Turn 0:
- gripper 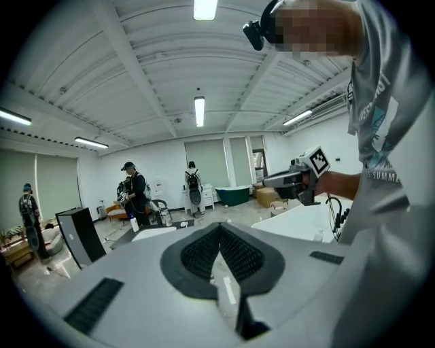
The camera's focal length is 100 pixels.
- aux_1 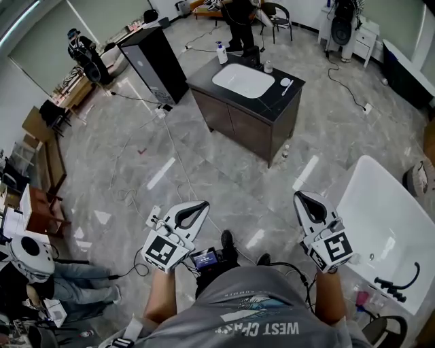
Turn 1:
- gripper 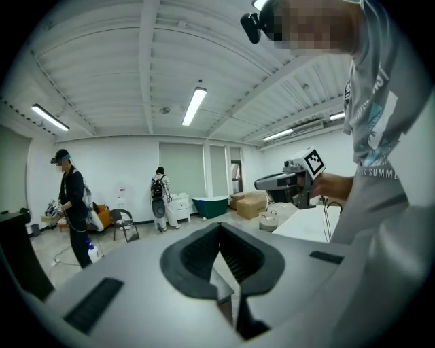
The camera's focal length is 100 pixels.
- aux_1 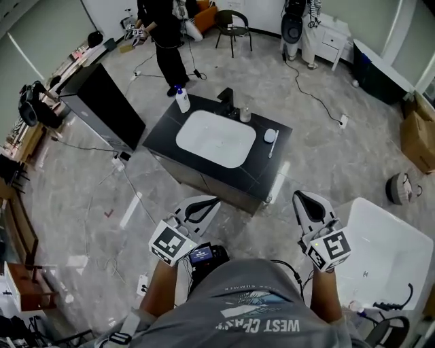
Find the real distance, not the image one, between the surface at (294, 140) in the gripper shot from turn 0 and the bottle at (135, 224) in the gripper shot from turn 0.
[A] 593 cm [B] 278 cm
[A] 593 cm
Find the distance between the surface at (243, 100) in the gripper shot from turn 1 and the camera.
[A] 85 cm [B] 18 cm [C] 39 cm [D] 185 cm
[D] 185 cm
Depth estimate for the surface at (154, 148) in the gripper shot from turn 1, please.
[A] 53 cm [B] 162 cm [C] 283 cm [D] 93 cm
[C] 283 cm
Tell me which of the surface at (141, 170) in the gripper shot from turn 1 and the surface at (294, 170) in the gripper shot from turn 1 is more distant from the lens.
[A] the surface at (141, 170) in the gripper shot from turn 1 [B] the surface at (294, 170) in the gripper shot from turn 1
[A] the surface at (141, 170) in the gripper shot from turn 1
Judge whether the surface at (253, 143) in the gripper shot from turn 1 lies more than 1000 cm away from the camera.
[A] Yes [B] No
[B] No
